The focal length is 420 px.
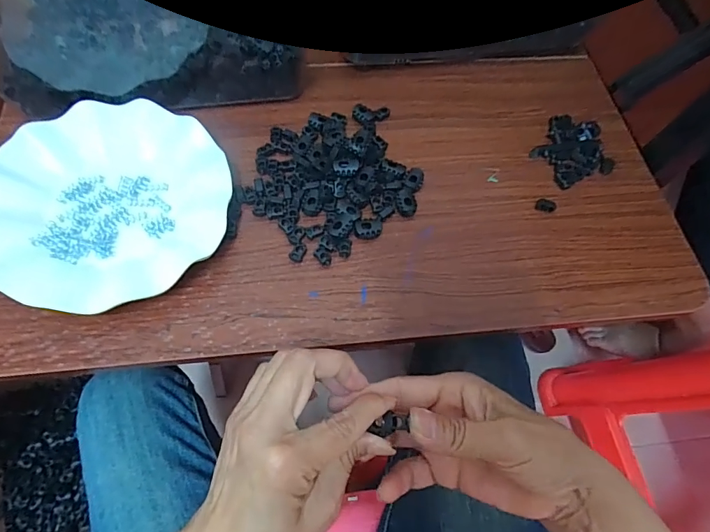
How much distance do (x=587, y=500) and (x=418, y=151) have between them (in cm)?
28.5

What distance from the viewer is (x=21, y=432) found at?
2.141 ft

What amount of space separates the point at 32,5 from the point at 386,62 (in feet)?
1.134

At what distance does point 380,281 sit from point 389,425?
115 mm

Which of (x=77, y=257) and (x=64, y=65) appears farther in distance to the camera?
(x=64, y=65)

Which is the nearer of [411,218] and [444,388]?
[444,388]

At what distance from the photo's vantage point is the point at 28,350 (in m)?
0.282

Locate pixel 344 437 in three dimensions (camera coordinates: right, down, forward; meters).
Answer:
(-0.006, 0.092, 0.226)

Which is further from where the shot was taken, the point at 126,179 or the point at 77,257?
the point at 126,179

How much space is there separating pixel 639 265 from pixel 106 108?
0.462 metres

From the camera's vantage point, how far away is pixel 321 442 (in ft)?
0.712

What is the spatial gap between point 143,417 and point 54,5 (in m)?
0.407

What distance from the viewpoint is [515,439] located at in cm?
23.3

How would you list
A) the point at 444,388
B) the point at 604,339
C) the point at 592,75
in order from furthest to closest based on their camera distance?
the point at 604,339 → the point at 592,75 → the point at 444,388

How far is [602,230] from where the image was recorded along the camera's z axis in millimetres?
372

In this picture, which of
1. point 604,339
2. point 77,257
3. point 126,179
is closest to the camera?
point 77,257

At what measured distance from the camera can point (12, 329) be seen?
285 millimetres

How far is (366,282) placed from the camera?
0.329 metres

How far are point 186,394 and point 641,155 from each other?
50.4cm

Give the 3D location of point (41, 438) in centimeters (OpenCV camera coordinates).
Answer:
(-51.6, 28.3, 66.2)

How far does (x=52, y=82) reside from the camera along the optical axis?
1.098 feet

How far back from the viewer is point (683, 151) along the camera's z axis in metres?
0.387

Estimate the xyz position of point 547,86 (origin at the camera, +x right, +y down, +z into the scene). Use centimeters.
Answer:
(19.0, -17.9, 43.5)
